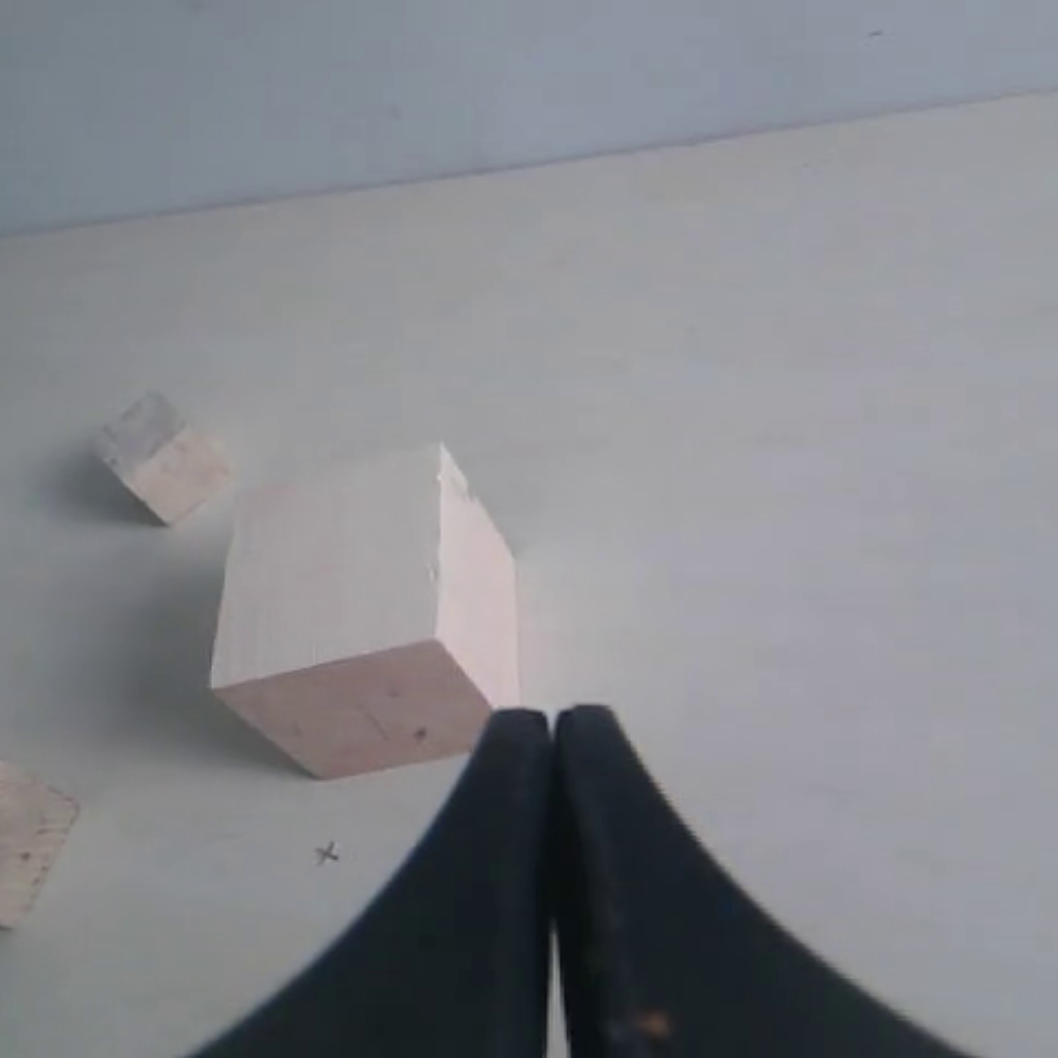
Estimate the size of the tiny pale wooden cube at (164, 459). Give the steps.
Physical size ≈ 5.5 cm
Opposite edges: (121, 415), (205, 500)
Size in the image = √((205 − 121)² + (500 − 415)²) = 120 px
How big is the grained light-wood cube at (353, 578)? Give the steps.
Physical size ≈ 10.8 cm
Opposite edges: (331, 469), (391, 765)
Size in the image = √((391 − 331)² + (765 − 469)²) = 302 px
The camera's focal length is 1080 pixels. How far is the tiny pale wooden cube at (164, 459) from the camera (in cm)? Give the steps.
Distance from the camera = focal length × physical size / size in the image = 1080 × 5.5 / 120 = 49.5 cm
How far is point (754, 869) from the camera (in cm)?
33.7
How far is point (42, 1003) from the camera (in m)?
0.386
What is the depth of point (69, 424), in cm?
59.0
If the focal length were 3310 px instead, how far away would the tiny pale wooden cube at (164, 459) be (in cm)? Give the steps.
Distance from the camera = focal length × physical size / size in the image = 3310 × 5.5 / 120 = 151.7 cm
